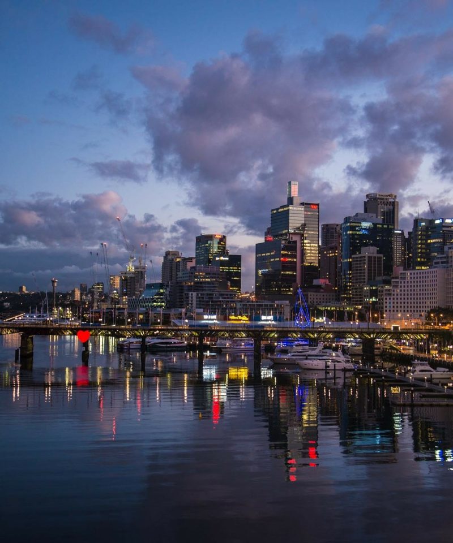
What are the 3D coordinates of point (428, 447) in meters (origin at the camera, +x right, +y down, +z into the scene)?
(15.89, 13.85, 48.56)

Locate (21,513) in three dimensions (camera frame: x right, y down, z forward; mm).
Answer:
(-10752, 12710, 32406)

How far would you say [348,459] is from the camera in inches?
1722

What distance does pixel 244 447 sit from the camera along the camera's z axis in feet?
157

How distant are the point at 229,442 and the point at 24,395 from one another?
122 ft

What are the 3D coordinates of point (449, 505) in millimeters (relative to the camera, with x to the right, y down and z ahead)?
(12257, 12880, 34031)

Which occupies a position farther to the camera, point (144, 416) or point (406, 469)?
point (144, 416)

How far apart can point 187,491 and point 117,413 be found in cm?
2852

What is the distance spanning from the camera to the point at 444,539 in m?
29.6

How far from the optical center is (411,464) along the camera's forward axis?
141 feet

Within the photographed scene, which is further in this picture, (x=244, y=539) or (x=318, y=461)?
(x=318, y=461)

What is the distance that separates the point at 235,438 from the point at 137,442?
322 inches

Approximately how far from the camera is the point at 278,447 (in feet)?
157

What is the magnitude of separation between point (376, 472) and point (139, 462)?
15.9m

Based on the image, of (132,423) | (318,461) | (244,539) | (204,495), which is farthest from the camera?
(132,423)

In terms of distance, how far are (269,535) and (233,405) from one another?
41926mm

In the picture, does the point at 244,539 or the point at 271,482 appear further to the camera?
the point at 271,482

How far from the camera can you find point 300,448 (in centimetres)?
4741

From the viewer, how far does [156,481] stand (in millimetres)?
37906

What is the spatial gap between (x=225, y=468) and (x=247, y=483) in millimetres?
3806

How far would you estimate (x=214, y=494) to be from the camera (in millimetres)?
35750

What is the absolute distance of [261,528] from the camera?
30500 mm

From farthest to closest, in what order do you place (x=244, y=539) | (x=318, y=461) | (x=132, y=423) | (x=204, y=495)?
1. (x=132, y=423)
2. (x=318, y=461)
3. (x=204, y=495)
4. (x=244, y=539)
